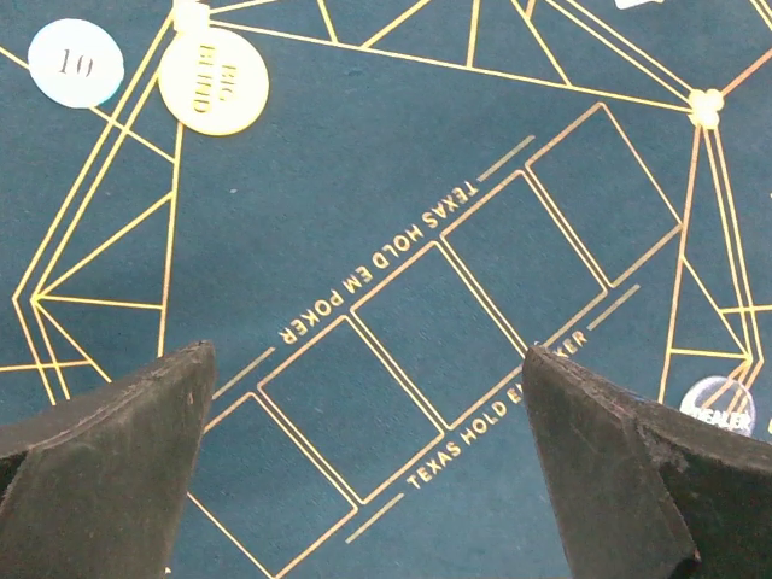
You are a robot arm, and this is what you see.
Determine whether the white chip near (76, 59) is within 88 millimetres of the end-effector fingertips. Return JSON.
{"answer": false}
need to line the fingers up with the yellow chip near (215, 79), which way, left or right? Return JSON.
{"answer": "left"}
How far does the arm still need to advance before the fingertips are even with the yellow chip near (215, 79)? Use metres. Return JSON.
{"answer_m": 0.16}
